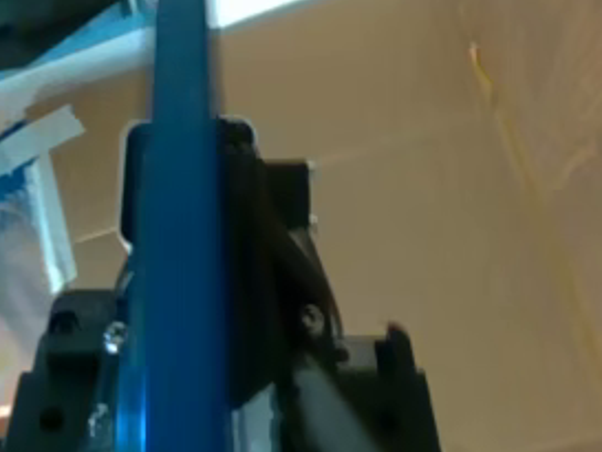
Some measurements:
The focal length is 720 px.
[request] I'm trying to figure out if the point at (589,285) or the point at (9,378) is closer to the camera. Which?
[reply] point at (589,285)
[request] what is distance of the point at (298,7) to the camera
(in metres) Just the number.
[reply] 0.920
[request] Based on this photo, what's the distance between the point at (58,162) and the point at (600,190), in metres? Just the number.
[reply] 0.656
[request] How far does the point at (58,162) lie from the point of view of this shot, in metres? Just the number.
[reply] 0.935
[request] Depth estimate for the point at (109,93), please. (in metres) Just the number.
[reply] 0.937
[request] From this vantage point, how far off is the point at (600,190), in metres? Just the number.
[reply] 0.613
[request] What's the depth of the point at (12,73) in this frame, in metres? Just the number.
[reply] 0.963
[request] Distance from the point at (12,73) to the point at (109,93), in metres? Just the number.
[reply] 0.157
